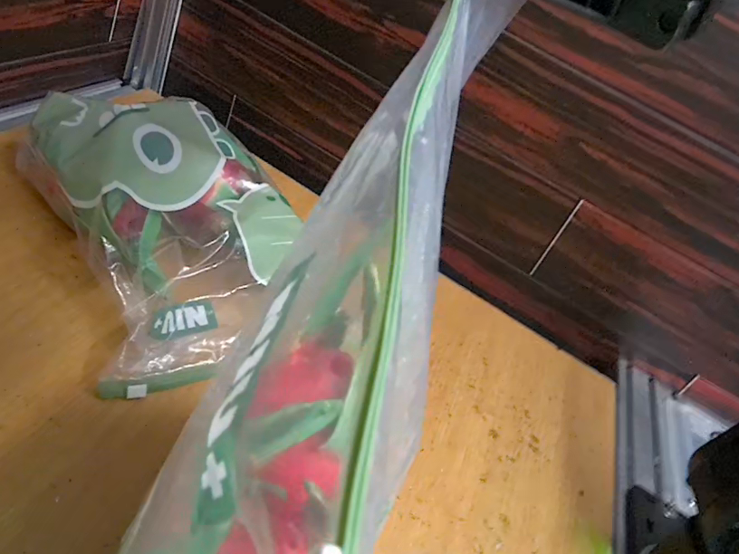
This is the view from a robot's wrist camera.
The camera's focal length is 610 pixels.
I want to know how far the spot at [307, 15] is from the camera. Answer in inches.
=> Approximately 29.3 inches.
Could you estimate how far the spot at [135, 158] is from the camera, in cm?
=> Looks like 48.7 centimetres.
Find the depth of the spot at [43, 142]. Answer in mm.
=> Somewhere near 486 millimetres.
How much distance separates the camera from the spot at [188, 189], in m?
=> I'd estimate 0.513 metres.
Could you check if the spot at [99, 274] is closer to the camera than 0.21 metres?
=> No.
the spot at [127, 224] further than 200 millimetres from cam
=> Yes.
